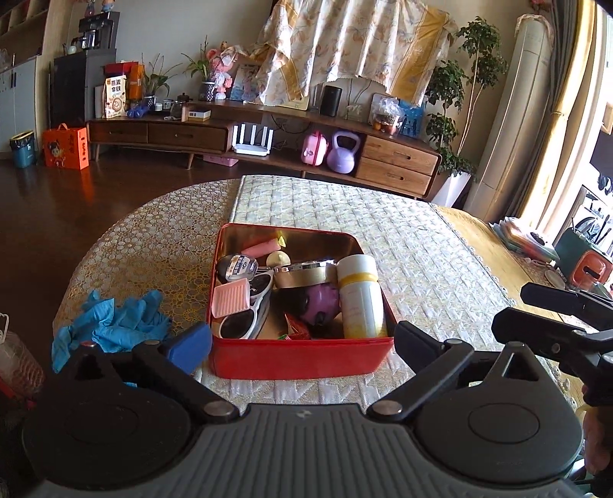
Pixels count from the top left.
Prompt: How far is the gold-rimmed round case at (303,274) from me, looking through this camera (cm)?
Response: 31.1 cm

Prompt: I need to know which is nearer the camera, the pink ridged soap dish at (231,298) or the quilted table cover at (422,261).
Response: The pink ridged soap dish

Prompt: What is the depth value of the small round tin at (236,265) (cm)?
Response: 34.5 cm

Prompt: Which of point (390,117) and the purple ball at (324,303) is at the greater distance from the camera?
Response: Point (390,117)

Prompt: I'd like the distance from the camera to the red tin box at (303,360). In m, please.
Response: 0.247 m

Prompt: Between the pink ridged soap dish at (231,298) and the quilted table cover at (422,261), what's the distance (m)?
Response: 0.357 m

